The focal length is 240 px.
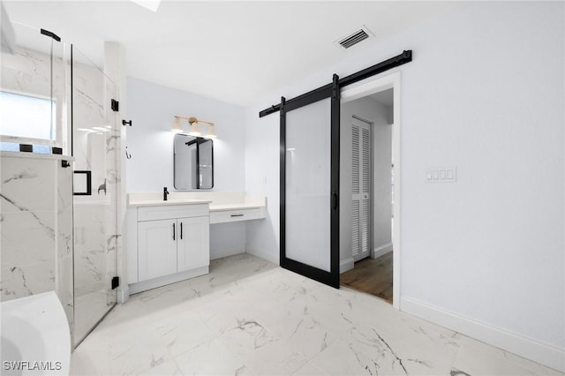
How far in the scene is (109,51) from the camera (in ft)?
7.07

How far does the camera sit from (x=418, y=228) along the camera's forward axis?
1947mm

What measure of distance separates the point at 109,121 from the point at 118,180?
54cm

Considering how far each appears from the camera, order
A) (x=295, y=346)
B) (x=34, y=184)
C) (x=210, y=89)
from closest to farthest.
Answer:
(x=34, y=184) < (x=295, y=346) < (x=210, y=89)

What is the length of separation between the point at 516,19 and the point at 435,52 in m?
0.45

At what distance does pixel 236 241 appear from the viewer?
3.76 meters

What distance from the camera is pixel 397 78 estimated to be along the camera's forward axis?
2.04m

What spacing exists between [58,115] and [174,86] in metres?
1.77

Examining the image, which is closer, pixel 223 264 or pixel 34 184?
pixel 34 184

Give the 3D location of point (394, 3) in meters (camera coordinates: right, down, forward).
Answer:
(0.81, -1.34, 1.71)

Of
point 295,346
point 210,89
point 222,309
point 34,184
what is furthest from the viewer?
point 210,89

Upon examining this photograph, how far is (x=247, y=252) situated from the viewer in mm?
3812

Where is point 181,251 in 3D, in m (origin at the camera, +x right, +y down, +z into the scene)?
(-1.12, 0.70, 2.60)

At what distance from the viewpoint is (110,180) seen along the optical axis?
7.01ft

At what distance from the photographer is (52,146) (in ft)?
4.60

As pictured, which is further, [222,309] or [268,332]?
[222,309]

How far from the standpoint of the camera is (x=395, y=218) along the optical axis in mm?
2057

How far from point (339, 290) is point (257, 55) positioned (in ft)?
8.34

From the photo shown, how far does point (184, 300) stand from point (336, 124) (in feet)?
7.51

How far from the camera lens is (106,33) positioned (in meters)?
2.02

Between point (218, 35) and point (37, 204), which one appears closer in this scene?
point (37, 204)

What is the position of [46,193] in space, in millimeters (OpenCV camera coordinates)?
(-1328, 32, 1326)

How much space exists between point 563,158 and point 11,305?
95.5 inches
